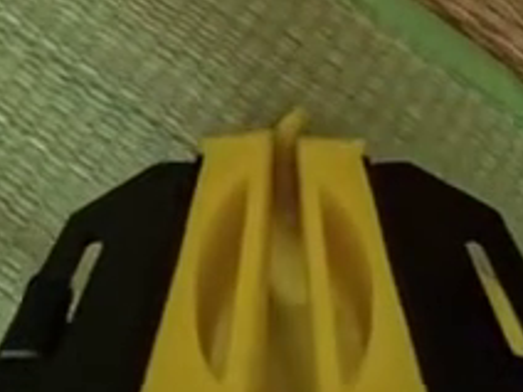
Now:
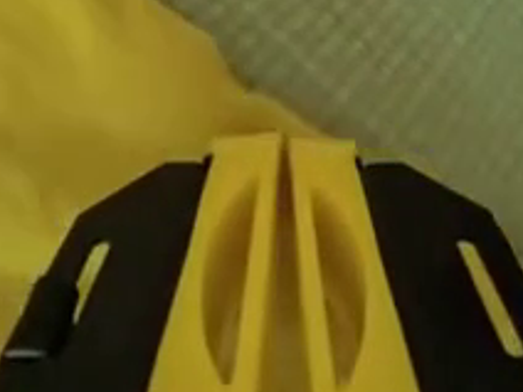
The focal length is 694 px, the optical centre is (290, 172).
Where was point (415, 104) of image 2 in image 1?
out of view
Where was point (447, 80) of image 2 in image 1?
out of view
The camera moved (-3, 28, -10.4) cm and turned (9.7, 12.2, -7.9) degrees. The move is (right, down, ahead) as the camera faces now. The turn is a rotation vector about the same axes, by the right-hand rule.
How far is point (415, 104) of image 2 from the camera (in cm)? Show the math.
In image 1: out of view, so can't triangulate
Depth ≈ 28.8 cm
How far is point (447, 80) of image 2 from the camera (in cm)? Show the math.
In image 1: out of view, so can't triangulate
Depth ≈ 30.0 cm
